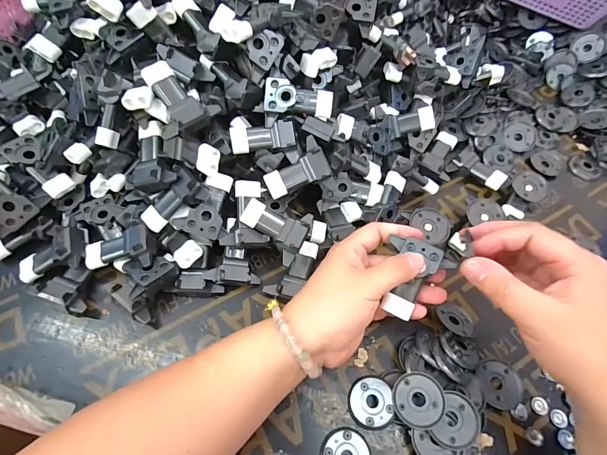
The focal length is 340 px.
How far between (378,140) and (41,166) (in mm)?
352

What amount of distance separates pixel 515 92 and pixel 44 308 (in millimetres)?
639

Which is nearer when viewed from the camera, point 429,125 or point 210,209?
point 210,209

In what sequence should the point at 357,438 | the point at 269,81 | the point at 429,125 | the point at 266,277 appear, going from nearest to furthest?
the point at 357,438, the point at 269,81, the point at 266,277, the point at 429,125

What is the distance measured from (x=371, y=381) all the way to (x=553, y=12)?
604 millimetres

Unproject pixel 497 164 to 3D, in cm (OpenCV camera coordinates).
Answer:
(25.0, -8.1, 44.2)

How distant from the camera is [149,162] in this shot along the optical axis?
326 mm

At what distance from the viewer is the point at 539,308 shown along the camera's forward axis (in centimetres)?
22.7

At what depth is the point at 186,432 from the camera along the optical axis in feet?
0.762

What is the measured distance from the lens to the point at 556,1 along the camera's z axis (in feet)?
1.652

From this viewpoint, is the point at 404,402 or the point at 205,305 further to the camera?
the point at 205,305

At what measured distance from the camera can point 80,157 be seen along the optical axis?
32.2cm

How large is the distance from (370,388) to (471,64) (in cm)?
39.2

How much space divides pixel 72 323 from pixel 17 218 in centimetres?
11.5

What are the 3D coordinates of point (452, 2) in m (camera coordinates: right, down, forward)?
(0.225, -0.339, 0.513)

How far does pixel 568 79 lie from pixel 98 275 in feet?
2.278

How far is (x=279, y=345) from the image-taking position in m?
0.244

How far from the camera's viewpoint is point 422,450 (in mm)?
291

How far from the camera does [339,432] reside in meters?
0.296

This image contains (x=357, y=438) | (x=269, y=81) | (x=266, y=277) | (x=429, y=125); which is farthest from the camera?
(x=429, y=125)

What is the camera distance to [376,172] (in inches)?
15.07

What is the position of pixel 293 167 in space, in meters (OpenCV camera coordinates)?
(-0.010, -0.060, 0.344)
